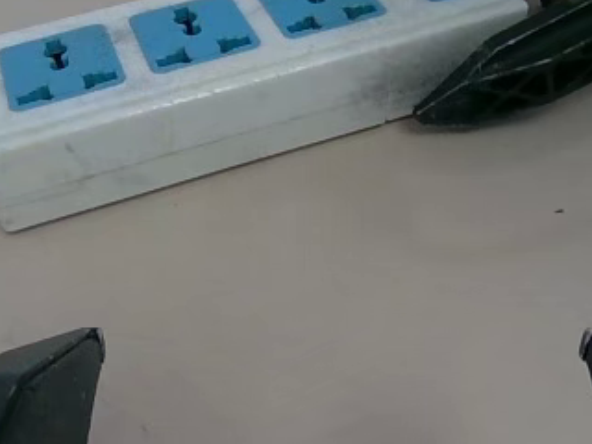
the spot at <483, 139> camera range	246 mm
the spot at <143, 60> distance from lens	224 mm
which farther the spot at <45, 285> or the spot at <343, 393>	The spot at <45, 285>
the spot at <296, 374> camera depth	182 mm
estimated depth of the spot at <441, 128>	251 mm
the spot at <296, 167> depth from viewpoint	239 mm
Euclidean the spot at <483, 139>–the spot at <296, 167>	62 mm
